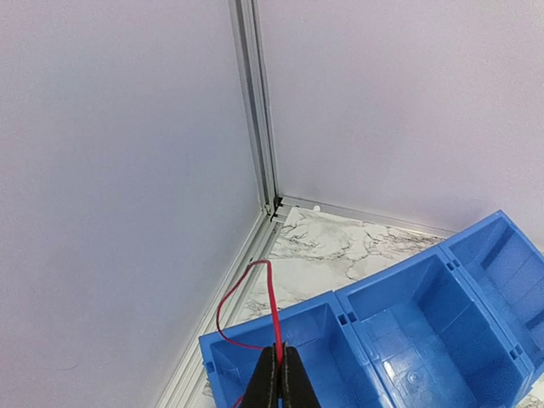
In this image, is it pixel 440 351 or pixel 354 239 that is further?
pixel 354 239

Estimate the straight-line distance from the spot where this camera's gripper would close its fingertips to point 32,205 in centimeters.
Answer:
20.2

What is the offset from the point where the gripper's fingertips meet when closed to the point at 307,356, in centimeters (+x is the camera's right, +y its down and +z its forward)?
(3.9, 14.2, 25.4)

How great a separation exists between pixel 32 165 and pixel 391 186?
493 mm

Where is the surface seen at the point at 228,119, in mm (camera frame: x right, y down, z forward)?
(-72, -132, 401)

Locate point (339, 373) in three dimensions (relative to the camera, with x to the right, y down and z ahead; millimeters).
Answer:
(81, 212, 325)

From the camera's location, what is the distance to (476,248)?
1.245 ft

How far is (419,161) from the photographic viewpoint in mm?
416

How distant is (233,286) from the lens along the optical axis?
18.58 inches

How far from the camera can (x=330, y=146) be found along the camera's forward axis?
0.466 m

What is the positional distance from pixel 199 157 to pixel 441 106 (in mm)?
340

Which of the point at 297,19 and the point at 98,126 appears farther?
the point at 297,19

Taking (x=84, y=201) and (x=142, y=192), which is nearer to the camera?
(x=84, y=201)

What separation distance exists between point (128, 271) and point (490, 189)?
0.537m

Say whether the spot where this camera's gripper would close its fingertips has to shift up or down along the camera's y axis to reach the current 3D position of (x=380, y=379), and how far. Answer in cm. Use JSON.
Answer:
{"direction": "down", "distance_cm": 10.6}

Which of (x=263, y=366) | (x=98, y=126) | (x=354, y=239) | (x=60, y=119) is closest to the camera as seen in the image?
(x=263, y=366)

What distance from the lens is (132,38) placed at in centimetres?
20.6

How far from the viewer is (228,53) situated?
0.354 metres

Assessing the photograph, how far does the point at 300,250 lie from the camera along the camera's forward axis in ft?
1.575

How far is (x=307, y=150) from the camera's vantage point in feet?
1.619

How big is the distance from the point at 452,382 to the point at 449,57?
0.430m

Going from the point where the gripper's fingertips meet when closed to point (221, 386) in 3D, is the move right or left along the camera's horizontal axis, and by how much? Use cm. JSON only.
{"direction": "left", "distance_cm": 5.5}

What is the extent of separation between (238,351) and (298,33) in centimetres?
41.6

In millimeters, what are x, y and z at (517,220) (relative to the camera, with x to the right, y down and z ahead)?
(440, 20, 399)

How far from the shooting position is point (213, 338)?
0.271 meters

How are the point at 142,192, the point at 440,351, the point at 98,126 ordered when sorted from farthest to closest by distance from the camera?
the point at 440,351 > the point at 142,192 > the point at 98,126

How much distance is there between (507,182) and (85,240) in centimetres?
57.2
